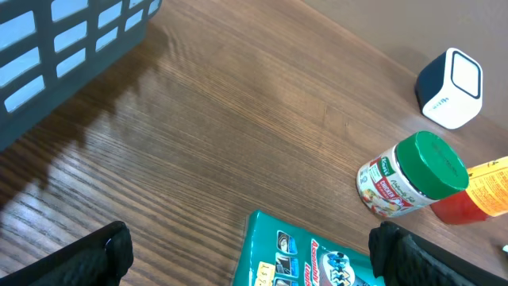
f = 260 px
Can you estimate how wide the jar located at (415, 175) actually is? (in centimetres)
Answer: 6.2 centimetres
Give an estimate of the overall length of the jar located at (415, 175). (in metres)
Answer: 0.103 metres
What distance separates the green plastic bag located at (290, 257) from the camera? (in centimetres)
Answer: 19.9 centimetres
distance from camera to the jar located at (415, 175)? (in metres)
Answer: 0.238 metres
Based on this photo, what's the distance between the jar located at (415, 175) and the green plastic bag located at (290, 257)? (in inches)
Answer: 5.6 inches
